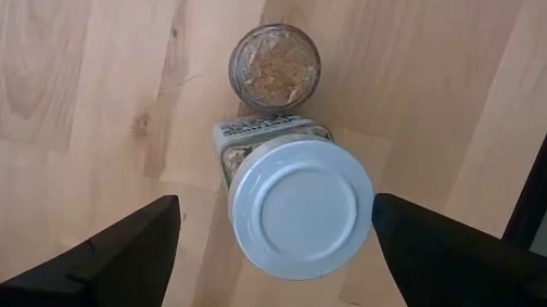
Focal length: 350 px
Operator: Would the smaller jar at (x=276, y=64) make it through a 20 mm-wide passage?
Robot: no
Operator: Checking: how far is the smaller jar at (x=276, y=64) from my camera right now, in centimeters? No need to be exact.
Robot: 15 cm
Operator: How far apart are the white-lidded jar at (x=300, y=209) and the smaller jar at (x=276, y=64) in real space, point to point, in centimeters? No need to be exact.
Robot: 7 cm
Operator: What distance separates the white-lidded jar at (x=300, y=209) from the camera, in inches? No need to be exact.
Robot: 4 in
